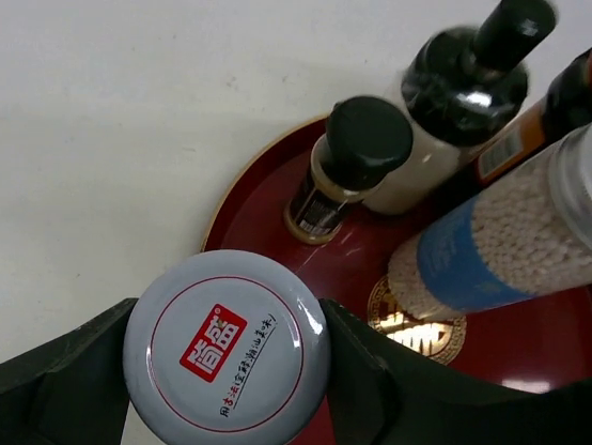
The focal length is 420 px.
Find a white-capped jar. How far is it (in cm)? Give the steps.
Location: (514, 245)
Opposite edges: (481, 194), (545, 293)
Apparent size = √((545 - 481)² + (293 - 194)²) = 118 px
Actual size ≈ 5.3 cm
Depth = focal length × actual size / apparent size = 420 × 5.3 / 118 = 18.9 cm
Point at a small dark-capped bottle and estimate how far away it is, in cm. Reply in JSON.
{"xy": [368, 139], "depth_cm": 18.7}
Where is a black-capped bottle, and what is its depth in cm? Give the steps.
Location: (462, 88)
Opposite edges: (415, 58), (488, 138)
Apparent size = √((488 - 415)² + (138 - 58)²) = 108 px
Actual size ≈ 5.4 cm
Depth = focal length × actual size / apparent size = 420 × 5.4 / 108 = 21.0 cm
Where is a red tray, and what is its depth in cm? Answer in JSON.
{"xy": [531, 344], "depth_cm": 28.4}
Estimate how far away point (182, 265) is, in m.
0.13
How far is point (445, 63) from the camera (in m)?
0.20
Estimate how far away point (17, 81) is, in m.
0.30
